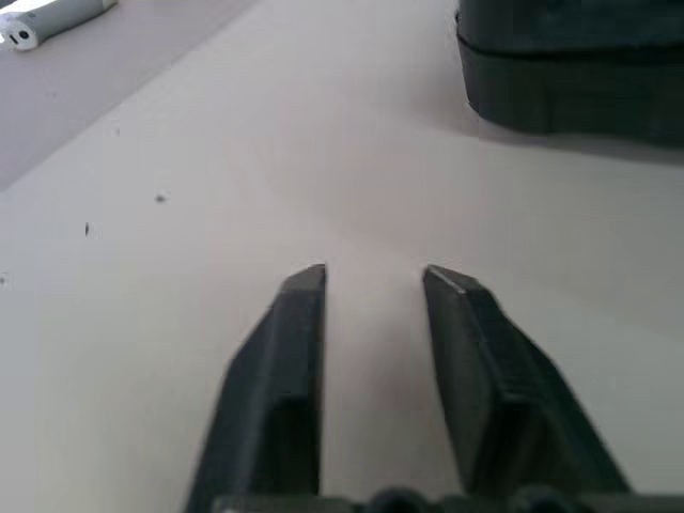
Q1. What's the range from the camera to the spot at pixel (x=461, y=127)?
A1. 14.1 cm

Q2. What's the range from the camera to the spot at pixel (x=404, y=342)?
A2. 8.1 cm

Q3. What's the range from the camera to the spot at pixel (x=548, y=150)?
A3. 12.4 cm

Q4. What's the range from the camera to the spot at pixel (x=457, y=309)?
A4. 7.7 cm

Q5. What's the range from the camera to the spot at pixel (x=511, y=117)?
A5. 13.2 cm

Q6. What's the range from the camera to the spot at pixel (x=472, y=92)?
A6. 13.8 cm

